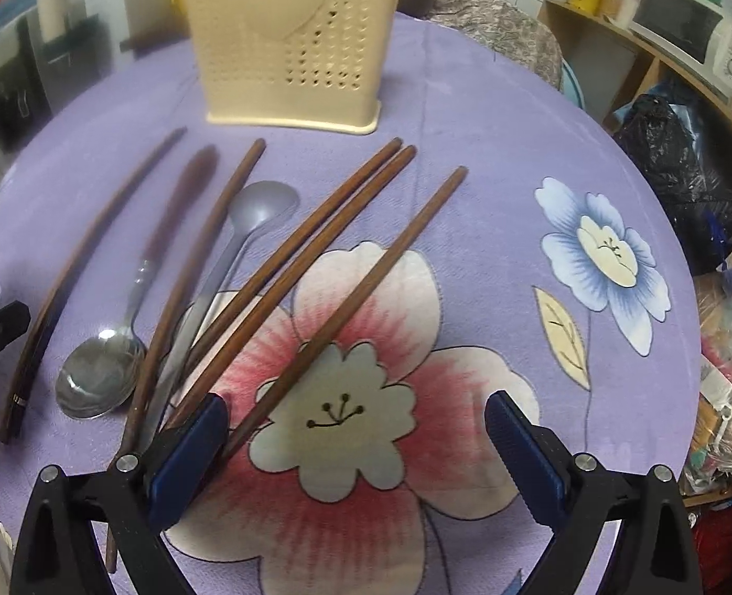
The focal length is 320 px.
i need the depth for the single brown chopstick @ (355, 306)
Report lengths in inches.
The range from the camera to the single brown chopstick @ (355, 306) is 5.5 inches.
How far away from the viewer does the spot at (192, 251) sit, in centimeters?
The spot at (192, 251) appears at a camera distance of 14.2 centimeters.
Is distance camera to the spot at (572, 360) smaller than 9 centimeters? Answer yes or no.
No.
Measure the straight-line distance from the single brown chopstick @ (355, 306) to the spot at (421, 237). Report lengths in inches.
From the single brown chopstick @ (355, 306) to the spot at (421, 237) it is 2.1 inches.
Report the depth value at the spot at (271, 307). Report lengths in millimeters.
The depth of the spot at (271, 307) is 133 millimeters.
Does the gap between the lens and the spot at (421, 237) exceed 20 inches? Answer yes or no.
No.
